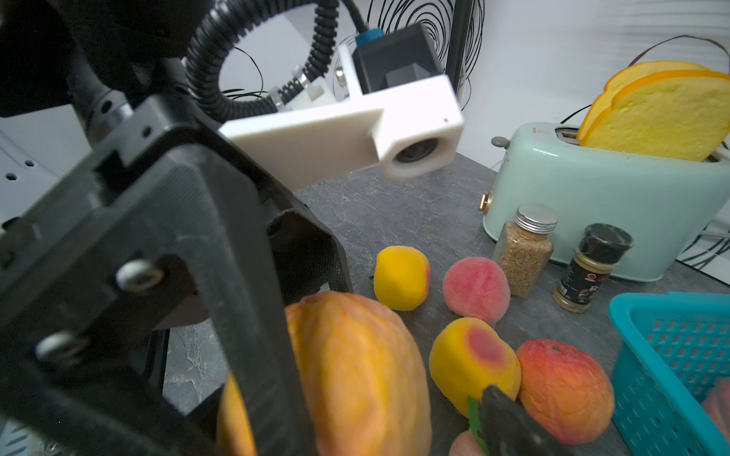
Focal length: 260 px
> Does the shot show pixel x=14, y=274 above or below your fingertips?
Above.
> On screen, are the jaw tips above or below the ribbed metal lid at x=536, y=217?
Below.
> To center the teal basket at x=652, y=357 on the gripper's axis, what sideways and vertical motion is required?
Right by 205 millimeters and down by 67 millimeters.
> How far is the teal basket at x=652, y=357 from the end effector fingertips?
224 millimeters.
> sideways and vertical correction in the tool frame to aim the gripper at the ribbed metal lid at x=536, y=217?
Right by 204 millimeters and down by 34 millimeters.
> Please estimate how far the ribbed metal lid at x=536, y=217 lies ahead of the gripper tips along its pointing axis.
206 millimeters.
